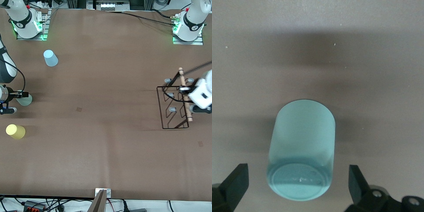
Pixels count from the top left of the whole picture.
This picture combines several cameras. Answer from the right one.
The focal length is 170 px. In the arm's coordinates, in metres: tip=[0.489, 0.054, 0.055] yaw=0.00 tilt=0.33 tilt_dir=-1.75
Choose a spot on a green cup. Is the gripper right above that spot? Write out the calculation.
Green cup: at (302, 150)
Where the gripper would land: (300, 168)
Gap right in the picture ≈ 0.005 m
Gap up in the picture ≈ 0.036 m
Picture right, in the arm's axes = (cos(yaw), sin(yaw)) = (cos(0.00), sin(0.00)) = (1.000, 0.000)
Picture up, in the arm's axes = (-sin(yaw), cos(yaw)) = (0.000, 1.000)
Move = gap right · picture right + gap up · picture up = 0.005 · (1.000, 0.000) + 0.036 · (0.000, 1.000) = (0.005, 0.036) m
New position = tip + move = (0.489, 0.054) + (0.005, 0.036) = (0.494, 0.090) m
Distance to move = √(0.005² + 0.036²) = 0.036 m
Lined up (within 0.02 m)? 0.036 ≥ 0.02, so no
